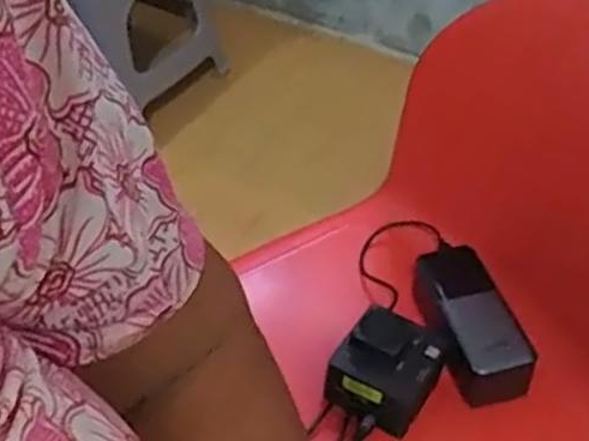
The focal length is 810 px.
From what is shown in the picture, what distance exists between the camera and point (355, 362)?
61.2cm

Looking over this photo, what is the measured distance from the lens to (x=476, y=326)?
0.649 metres

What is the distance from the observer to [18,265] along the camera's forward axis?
18.7 cm

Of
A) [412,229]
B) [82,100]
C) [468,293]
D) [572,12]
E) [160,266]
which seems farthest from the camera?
[412,229]

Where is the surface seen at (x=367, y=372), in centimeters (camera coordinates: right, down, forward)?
(5.5, 11.3, 60.7)

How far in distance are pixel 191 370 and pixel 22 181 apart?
0.126m

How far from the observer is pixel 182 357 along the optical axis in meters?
0.288

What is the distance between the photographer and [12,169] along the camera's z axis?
0.600ft

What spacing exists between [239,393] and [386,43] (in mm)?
1274

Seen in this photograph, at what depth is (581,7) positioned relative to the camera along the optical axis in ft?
1.870

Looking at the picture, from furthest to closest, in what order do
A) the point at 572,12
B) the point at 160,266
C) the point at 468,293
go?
the point at 468,293 → the point at 572,12 → the point at 160,266

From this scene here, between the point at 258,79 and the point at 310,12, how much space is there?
0.681ft

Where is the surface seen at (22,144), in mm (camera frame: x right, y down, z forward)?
(-61, -17, 182)

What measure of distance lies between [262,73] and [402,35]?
334 mm

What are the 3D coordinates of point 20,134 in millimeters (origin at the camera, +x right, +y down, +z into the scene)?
(-61, -19, 181)

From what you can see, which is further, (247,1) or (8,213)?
(247,1)

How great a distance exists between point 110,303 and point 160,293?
0.024 m

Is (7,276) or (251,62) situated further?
(251,62)

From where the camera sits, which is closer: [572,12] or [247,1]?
[572,12]

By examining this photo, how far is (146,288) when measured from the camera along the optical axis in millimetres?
249

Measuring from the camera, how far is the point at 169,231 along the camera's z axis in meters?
0.255

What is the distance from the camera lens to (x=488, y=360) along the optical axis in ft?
2.030

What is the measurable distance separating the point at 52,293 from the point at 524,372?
488mm
